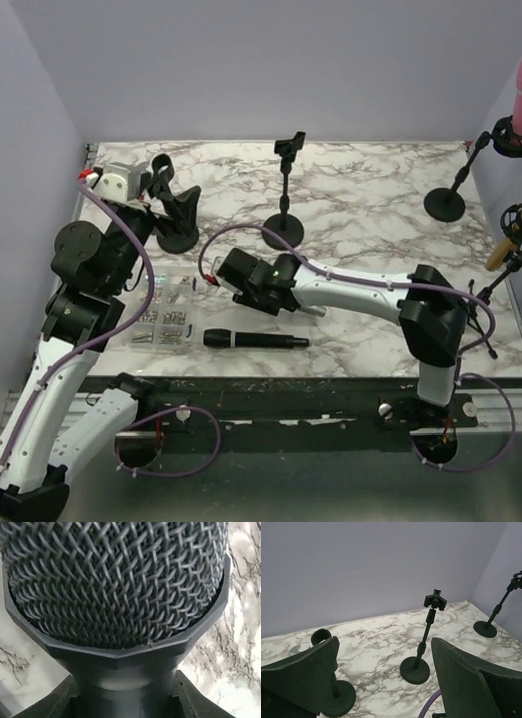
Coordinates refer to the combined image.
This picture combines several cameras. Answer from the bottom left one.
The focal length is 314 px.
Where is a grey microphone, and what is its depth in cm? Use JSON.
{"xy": [112, 560], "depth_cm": 6.5}
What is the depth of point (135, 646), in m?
0.08
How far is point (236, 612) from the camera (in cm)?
25.2
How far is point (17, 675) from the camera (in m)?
0.20
